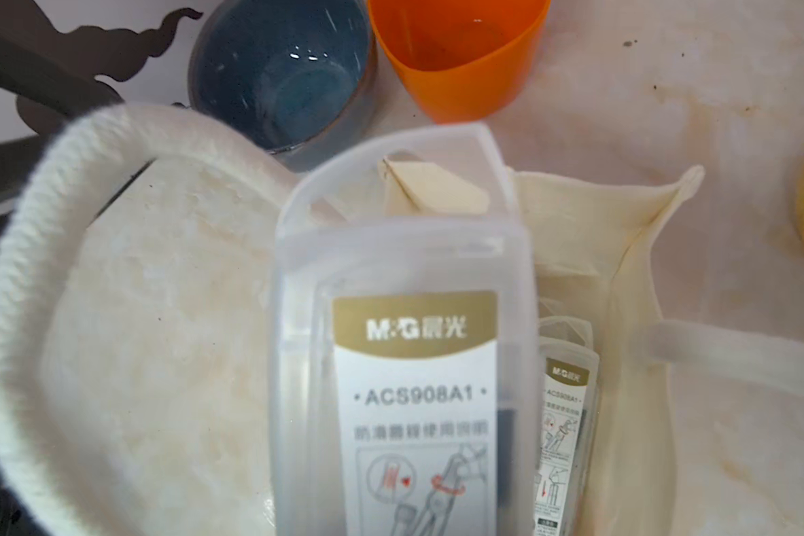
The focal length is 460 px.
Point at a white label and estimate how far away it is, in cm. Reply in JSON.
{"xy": [419, 418], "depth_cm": 7.1}
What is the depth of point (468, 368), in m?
0.070
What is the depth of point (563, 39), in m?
0.355
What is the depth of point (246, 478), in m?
0.333
